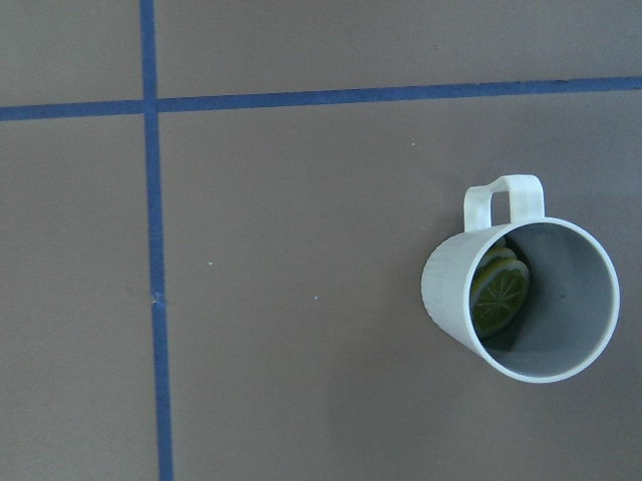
1. What depth does the camera see the spot at (115, 55) at? Don't use digits.
Three hundred twenty-seven millimetres
2. Give the depth of the spot at (98, 79) relative to the camera. Don't use digits.
Three hundred twenty-six millimetres
3. Tell me the distance from the viewpoint to the spot at (429, 51). Don't use digits.
Three hundred thirty-six millimetres
